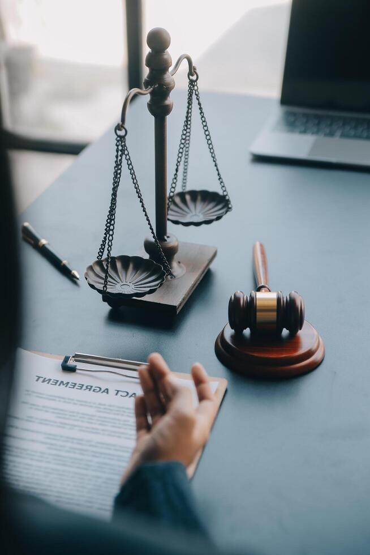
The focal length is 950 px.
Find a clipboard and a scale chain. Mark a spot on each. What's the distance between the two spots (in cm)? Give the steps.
Clipboard: at (128, 372), depth ≈ 108.9 cm
Scale chain: at (112, 209), depth ≈ 110.1 cm
Difference across the image ≈ 18.8 cm
Depth difference = 110.1 - 108.9 = 1.2 cm
Straight-line distance = sqrt(difference across the image^2 + depth difference^2) = sqrt(18.8^2 + 1.2^2) = 18.8 cm
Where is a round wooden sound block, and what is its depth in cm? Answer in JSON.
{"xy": [271, 353], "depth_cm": 108.1}
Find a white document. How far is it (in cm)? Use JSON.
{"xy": [71, 434], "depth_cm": 100.6}
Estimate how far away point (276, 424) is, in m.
1.02
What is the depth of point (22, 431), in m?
1.01
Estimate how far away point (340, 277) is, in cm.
126.0
